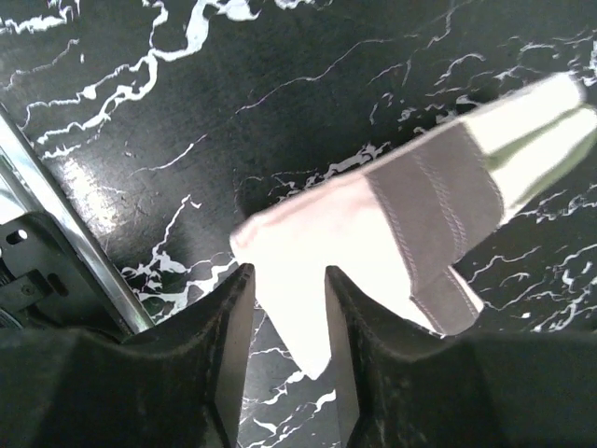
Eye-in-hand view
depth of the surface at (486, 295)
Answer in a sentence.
I'd estimate 11.7 in.

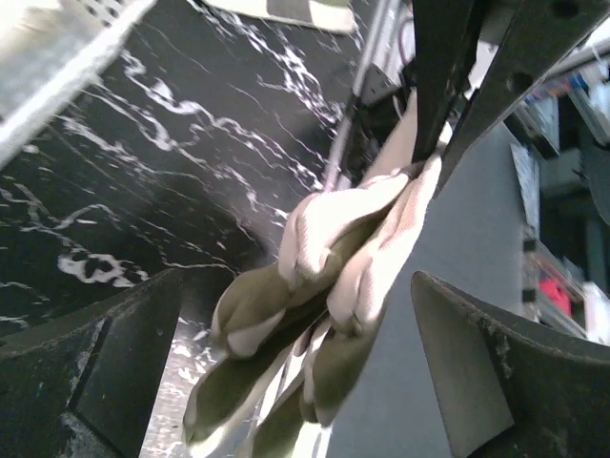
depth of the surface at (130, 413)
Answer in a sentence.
I'd estimate 4.1 in.

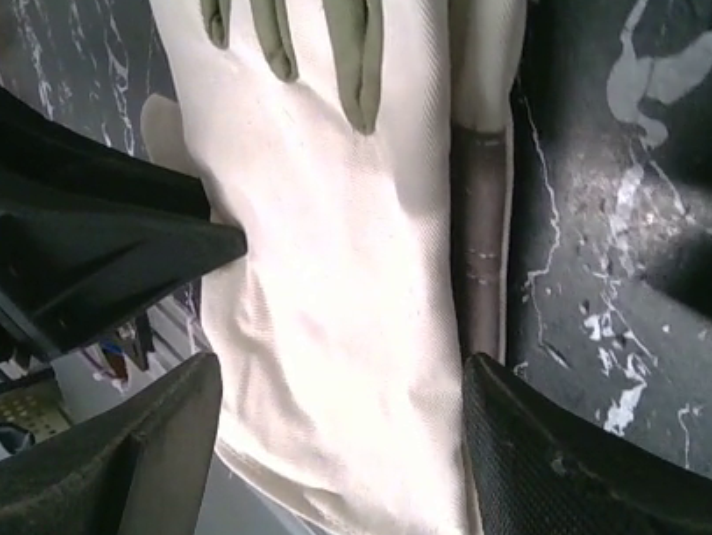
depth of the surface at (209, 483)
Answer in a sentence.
I'd estimate 18.5 in.

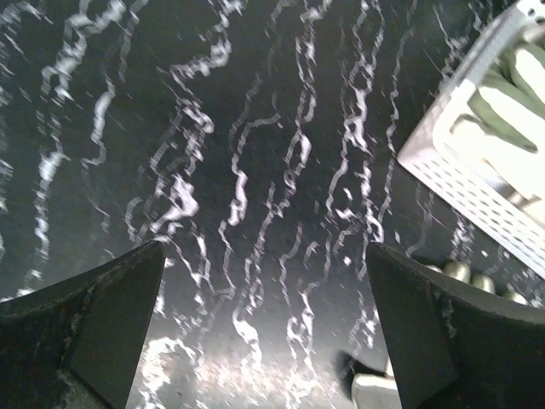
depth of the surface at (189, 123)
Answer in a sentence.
I'd estimate 12.8 in.

